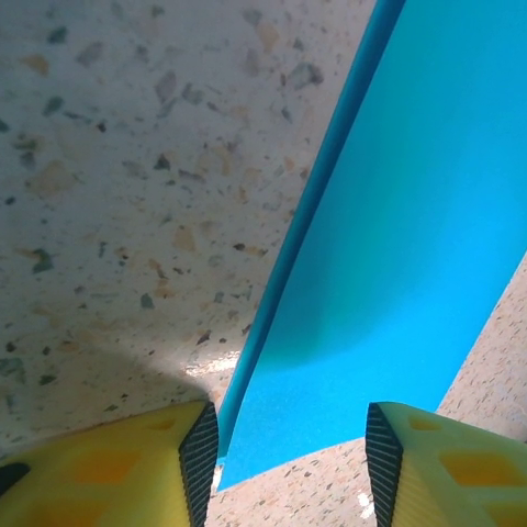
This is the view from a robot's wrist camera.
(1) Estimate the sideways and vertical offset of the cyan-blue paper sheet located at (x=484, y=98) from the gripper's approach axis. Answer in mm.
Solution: Move the gripper 39 millimetres right and 63 millimetres up.
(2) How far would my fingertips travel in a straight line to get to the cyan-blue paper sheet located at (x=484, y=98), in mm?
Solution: 79 millimetres away.
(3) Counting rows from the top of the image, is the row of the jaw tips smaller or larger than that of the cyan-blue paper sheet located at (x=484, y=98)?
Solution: The row number is larger for the jaw tips.
